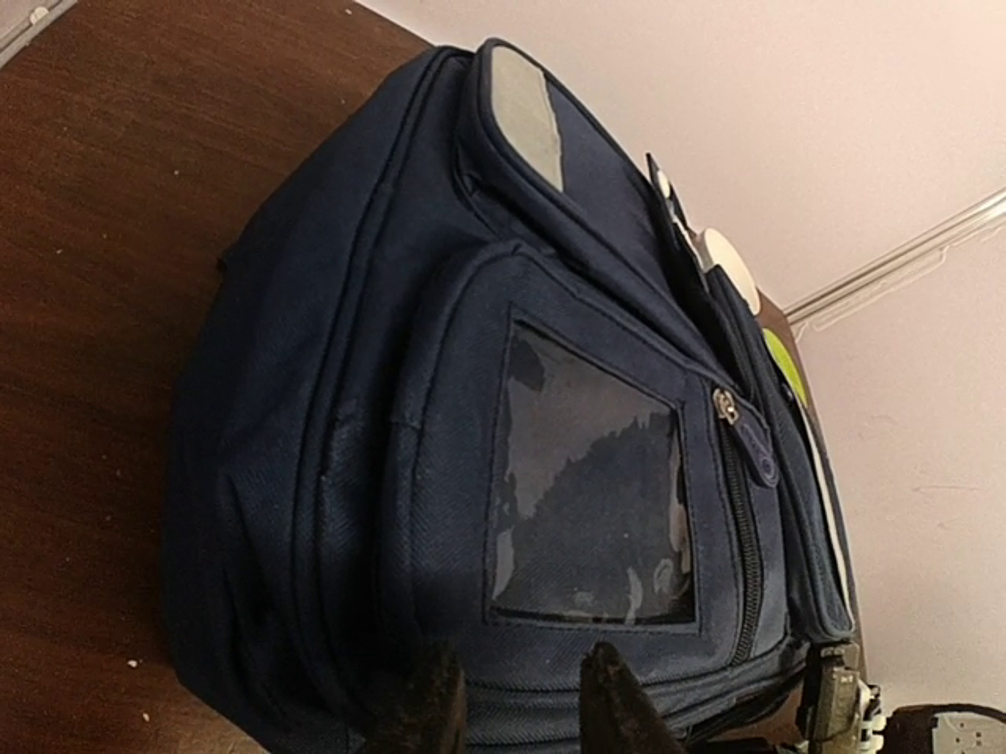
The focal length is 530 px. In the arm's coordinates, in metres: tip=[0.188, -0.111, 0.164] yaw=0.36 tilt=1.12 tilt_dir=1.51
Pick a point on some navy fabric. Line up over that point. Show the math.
Navy fabric: at (448, 428)
Spot straight below the gripper: (475, 666)
Gap right in the picture ~ -0.014 m
Gap up in the picture ~ 0.051 m
Picture right, in the arm's axes = (cos(yaw), sin(yaw)) = (cos(0.36), sin(0.36)) = (0.936, 0.352)
Picture up, in the arm's axes = (-sin(yaw), cos(yaw)) = (-0.352, 0.936)
Move = gap right * picture right + gap up * picture up = -0.014 * (0.936, 0.352) + 0.051 * (-0.352, 0.936) = (-0.031, 0.043) m
Target = tip + move = (0.188, -0.111) + (-0.031, 0.043) = (0.157, -0.068) m
Distance to move = sqrt((-0.031)**2 + 0.043**2) = 0.053 m
Already lined up (within 0.02 m)? 0.053 >= 0.02, so no
